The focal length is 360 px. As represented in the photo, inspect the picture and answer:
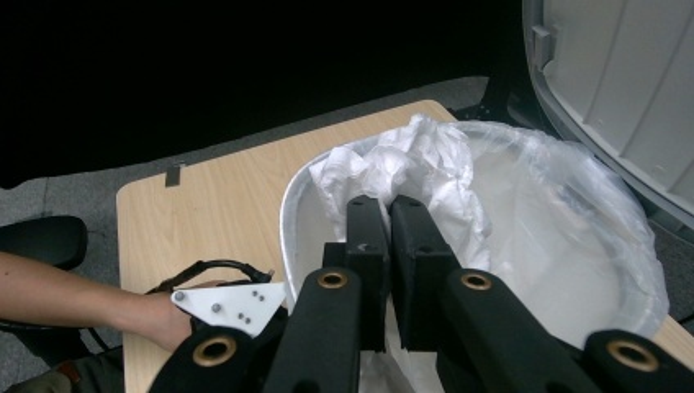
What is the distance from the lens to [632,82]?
18.8cm

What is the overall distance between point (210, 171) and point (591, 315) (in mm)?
535

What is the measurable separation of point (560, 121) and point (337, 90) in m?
1.298

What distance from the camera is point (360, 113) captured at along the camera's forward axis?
65.51 inches

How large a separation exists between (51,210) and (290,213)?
5.237ft

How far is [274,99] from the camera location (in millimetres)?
1352

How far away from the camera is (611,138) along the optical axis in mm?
218

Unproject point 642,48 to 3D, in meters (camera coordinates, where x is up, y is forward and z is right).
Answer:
(0.074, 0.174, 0.147)

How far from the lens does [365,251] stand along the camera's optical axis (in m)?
0.079

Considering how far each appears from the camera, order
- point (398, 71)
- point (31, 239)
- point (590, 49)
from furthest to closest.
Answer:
point (398, 71), point (31, 239), point (590, 49)

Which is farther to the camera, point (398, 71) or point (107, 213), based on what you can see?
point (398, 71)

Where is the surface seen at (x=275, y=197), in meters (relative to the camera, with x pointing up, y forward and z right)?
(0.001, 0.546, -0.107)

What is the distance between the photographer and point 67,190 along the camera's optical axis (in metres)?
1.433

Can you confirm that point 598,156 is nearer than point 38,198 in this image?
Yes

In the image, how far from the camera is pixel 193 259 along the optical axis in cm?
47.4

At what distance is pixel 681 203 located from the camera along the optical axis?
0.188m

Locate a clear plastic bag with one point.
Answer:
[555, 221]

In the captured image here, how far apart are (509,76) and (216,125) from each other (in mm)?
1263

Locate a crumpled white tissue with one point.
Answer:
[410,161]
